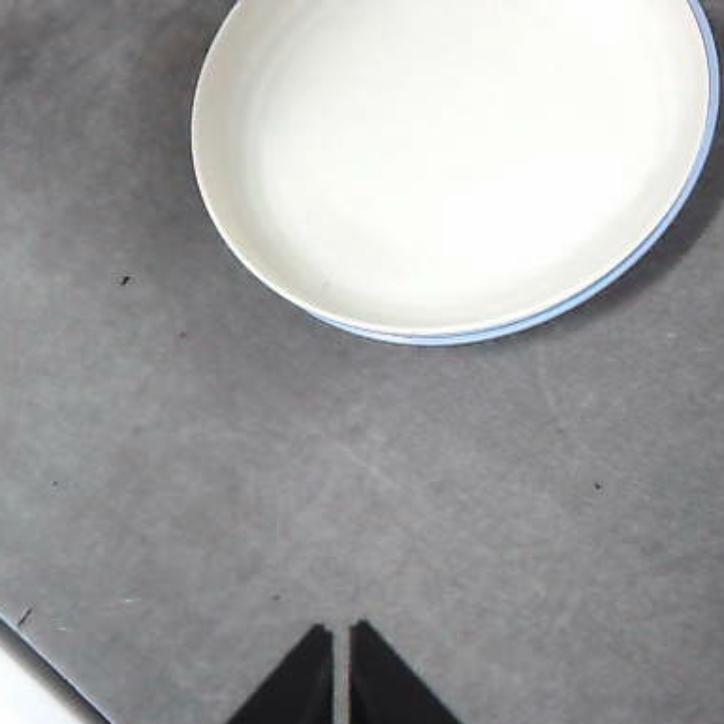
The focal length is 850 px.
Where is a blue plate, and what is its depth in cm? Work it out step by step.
Position in the image: (706, 130)
Edge pixels: (194, 173), (700, 173)
Size in the image = 700 - 194 = 506 px
True size ~ 19.6 cm
Distance = focal length * true size / size in the image = 850 * 19.6 / 506 = 32.9 cm
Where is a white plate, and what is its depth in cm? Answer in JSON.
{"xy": [454, 151], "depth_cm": 35.8}
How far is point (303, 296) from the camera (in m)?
0.338
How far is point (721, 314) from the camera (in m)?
0.318
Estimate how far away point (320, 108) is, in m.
0.383
